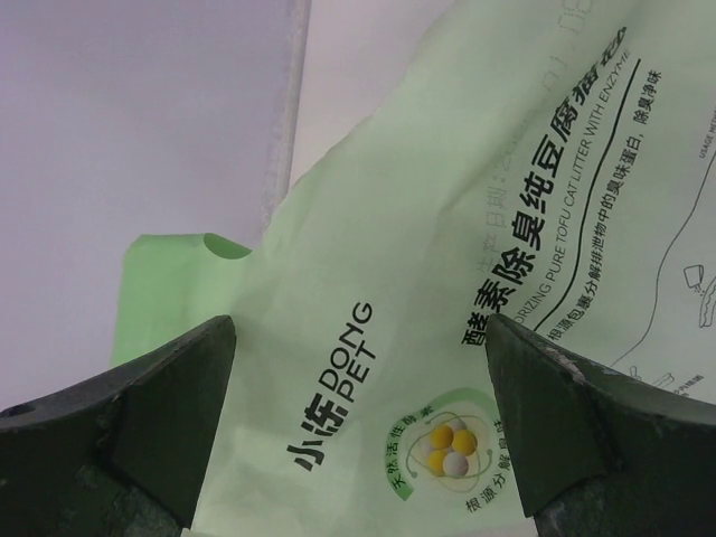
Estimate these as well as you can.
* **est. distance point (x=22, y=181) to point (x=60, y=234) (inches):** 1.9
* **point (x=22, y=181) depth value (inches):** 13.0
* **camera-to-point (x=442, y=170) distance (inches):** 4.9
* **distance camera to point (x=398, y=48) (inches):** 15.8
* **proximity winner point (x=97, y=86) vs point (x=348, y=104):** point (x=97, y=86)
